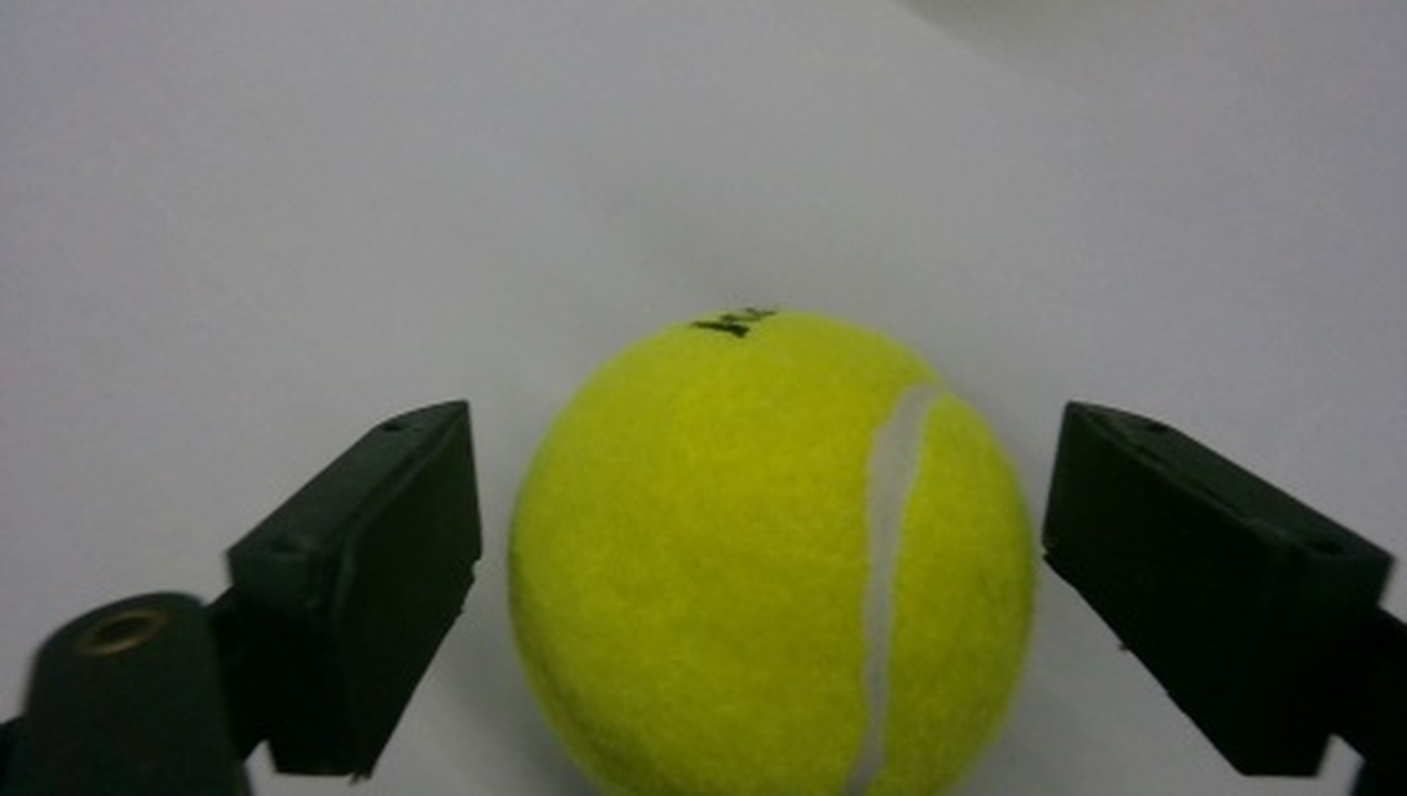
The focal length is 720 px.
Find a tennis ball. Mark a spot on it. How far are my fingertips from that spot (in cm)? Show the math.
Where the fingertips would meet: pixel (758, 452), depth ≈ 11.2 cm
Tennis ball: pixel (768, 548), depth ≈ 6.8 cm
Forward = object depth - fingertip depth = 6.8 - 11.2 = -4.4 cm
Right of the fingertips ≈ -0.3 cm
Down from the fingertips ≈ 0.6 cm
Straight-line distance = √(forward² + right² + down²) = √((-4.4)² + (-0.3)² + 0.6²) = 4.5 cm
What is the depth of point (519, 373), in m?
0.14
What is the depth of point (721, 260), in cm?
15.2
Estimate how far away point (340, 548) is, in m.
0.06
